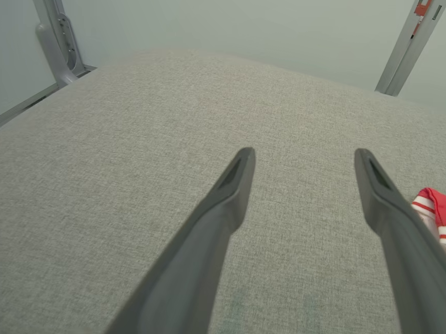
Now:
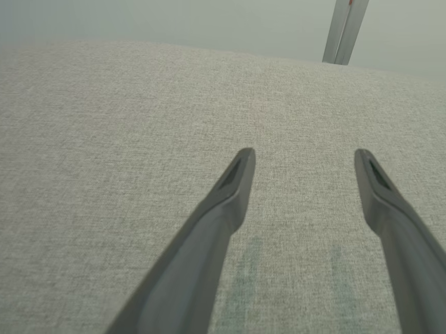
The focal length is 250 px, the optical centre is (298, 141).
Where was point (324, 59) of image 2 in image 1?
[376, 88]
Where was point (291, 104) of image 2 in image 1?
[362, 123]
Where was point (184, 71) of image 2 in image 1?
[286, 88]
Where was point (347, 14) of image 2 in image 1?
[404, 53]
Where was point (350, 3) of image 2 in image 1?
[409, 44]
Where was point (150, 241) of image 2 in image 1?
[284, 191]
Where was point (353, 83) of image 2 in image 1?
[408, 114]
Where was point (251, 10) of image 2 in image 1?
[323, 40]
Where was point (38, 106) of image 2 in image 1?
[199, 99]
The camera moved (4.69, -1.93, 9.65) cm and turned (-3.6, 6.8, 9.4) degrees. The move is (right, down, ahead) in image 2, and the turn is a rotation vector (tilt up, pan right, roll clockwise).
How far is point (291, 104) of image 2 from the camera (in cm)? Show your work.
Match in image 1: (362, 123)
Lens distortion: small
Without the rotation = (362, 123) rotated by (3.6, -6.8, -9.4) degrees = (327, 100)
Parallax in x = 327 − 291 = 36 px
Pixels from centre = 327 − 298 = 29 px
Depth = (focal length × move right − pixels from centre × move ahead) ÷ parallax = (250 × 4.69 − 29 × 9.65) ÷ 36 = (1172.5 − 279.85) ÷ 36 = 892.65 ÷ 36 = 24.8 cm
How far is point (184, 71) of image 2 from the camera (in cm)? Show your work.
Match in image 1: (286, 88)
Lens distortion: small
Without the rotation = (286, 88) rotated by (3.6, -6.8, -9.4) degrees = (246, 76)
Parallax in x = 246 − 184 = 62 px
Pixels from centre = 246 − 298 = -52 px
Depth = (focal length × move right − pixels from centre × move ahead) ÷ parallax = (250 × 4.69 − (-52) × 9.65) ÷ 62 = (1172.5 − (-501.8)) ÷ 62 = 1674.3 ÷ 62 = 27.0 cm
